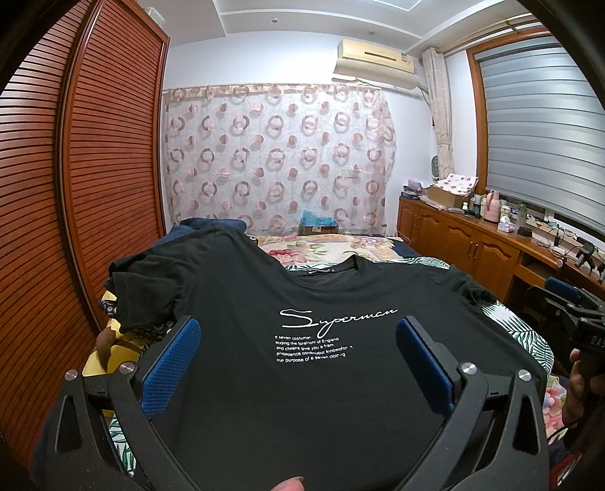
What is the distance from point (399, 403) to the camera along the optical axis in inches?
7.68

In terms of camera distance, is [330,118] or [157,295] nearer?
[157,295]

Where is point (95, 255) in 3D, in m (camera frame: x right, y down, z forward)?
(-0.725, 0.001, 0.618)

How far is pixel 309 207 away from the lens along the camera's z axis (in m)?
2.128

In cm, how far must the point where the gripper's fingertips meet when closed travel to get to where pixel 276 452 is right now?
14.0

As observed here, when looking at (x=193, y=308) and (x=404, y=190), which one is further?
(x=404, y=190)

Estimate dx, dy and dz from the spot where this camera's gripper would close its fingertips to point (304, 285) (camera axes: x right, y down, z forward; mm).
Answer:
(16, 21, 302)

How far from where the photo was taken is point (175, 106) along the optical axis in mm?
1652

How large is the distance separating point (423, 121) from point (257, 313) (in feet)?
8.325

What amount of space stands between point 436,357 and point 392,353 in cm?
23.1

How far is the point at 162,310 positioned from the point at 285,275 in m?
0.256

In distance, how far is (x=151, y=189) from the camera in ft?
3.404

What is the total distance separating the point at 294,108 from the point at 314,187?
2.499ft

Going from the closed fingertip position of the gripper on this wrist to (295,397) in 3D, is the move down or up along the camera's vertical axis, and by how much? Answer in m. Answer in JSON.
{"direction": "down", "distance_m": 0.114}

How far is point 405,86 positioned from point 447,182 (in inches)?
41.22

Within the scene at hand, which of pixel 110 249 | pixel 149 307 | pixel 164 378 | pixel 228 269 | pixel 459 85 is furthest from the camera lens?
pixel 459 85

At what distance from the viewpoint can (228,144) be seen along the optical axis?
1864 millimetres

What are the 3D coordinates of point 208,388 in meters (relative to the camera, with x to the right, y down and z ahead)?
(-0.095, 0.145, 0.213)

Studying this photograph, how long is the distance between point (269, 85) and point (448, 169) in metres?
1.813

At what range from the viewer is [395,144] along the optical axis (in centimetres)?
196.7

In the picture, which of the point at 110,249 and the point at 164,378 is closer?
the point at 164,378

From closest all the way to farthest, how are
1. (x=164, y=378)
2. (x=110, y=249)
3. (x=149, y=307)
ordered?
(x=164, y=378) < (x=149, y=307) < (x=110, y=249)

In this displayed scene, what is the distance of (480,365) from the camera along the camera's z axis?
0.734 feet

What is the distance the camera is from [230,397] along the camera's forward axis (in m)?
0.208

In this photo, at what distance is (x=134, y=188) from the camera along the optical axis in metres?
0.877

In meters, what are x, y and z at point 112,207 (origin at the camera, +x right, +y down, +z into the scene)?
(-0.741, -0.197, 0.720)

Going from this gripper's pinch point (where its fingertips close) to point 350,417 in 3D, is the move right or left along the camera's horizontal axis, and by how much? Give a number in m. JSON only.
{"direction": "right", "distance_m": 0.054}
